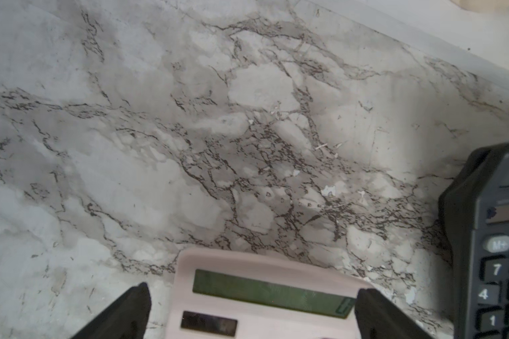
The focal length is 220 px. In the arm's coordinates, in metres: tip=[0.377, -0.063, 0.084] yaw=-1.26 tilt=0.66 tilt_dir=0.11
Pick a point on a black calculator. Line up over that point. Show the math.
Black calculator: pixel (504, 201)
Spot straight below the gripper: (242, 277)
Error right in the image ~ 0.161 m
Error up in the image ~ 0.039 m
Image right, in the arm's axes = (cos(yaw), sin(yaw)) = (cos(-1.26), sin(-1.26)) = (0.306, -0.952)
Image up, in the arm's axes = (-sin(yaw), cos(yaw)) = (0.952, 0.306)
Move = error right * image right + error up * image up = 0.161 * (0.306, -0.952) + 0.039 * (0.952, 0.306) = (0.086, -0.141) m
Target = tip + move = (0.377, -0.063) + (0.086, -0.141) = (0.463, -0.204) m
Length of the move = sqrt(0.086**2 + (-0.141)**2) = 0.165 m
Already lined up (within 0.02 m)? 0.165 >= 0.02, so no
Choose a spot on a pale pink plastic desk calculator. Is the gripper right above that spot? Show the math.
Pale pink plastic desk calculator: pixel (260, 311)
Spot straight below the gripper: (242, 277)
Error right in the image ~ 0.011 m
Error up in the image ~ -0.020 m
Image right, in the arm's axes = (cos(yaw), sin(yaw)) = (cos(-1.26), sin(-1.26)) = (0.306, -0.952)
Image up, in the arm's axes = (-sin(yaw), cos(yaw)) = (0.952, 0.306)
Move = error right * image right + error up * image up = 0.011 * (0.306, -0.952) + (-0.020) * (0.952, 0.306) = (-0.016, -0.017) m
Target = tip + move = (0.377, -0.063) + (-0.016, -0.017) = (0.361, -0.080) m
Length of the move = sqrt((-0.016)**2 + (-0.017)**2) = 0.023 m
Lined up (within 0.02 m)? 0.023 >= 0.02, so no
